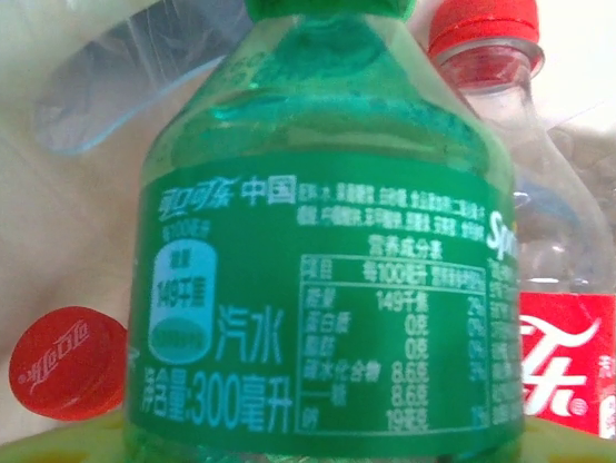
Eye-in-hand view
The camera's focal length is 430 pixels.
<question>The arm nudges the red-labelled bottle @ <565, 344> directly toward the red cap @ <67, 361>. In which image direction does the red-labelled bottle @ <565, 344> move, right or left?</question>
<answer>left</answer>
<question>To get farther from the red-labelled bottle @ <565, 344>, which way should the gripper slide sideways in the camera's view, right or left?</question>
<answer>left</answer>
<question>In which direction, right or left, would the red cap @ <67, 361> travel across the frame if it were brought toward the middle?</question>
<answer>right</answer>
